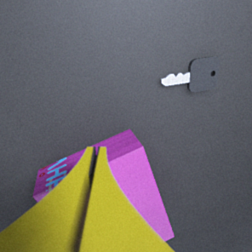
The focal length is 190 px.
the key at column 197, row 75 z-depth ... 0.137 metres
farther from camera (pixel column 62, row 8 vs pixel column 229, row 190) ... pixel column 229, row 190
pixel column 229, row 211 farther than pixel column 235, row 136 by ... 0.042 metres
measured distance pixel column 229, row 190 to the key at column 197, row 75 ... 0.133 metres
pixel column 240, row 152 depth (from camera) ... 0.183 metres
